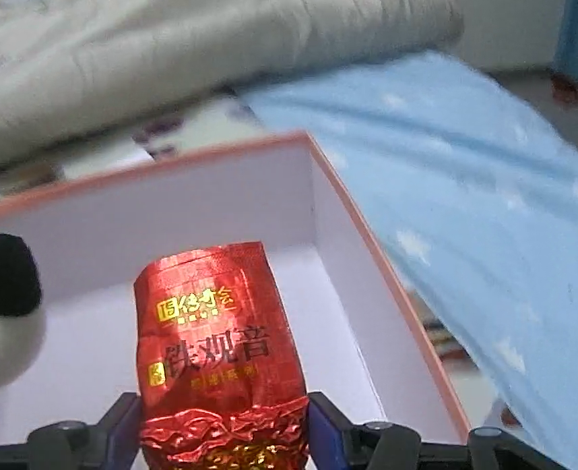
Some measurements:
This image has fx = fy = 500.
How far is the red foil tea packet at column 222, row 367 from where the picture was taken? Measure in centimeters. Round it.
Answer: 14
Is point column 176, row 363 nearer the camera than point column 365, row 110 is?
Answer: Yes
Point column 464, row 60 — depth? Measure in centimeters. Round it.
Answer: 181
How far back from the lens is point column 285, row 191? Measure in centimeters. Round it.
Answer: 41
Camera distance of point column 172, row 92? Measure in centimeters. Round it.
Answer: 64
